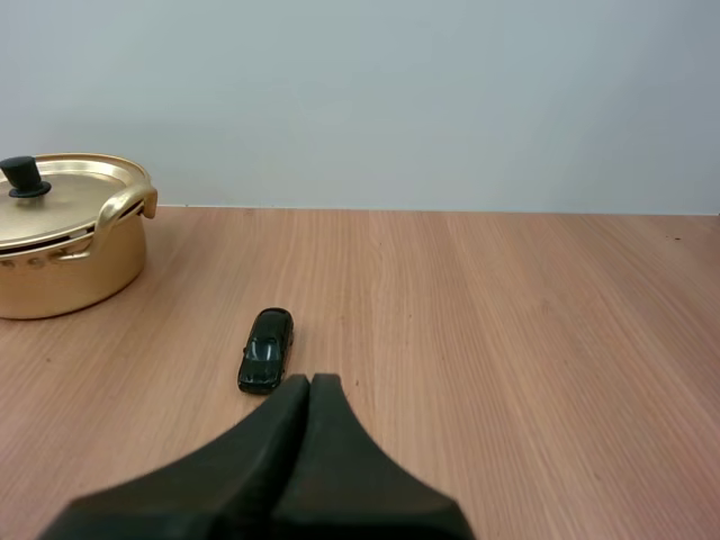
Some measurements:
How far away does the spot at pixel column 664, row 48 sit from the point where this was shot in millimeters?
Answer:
394 millimetres
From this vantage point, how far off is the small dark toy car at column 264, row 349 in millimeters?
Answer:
279 millimetres
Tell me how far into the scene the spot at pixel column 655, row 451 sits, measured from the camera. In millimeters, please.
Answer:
245 millimetres
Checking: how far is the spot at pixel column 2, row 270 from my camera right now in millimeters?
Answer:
280 millimetres
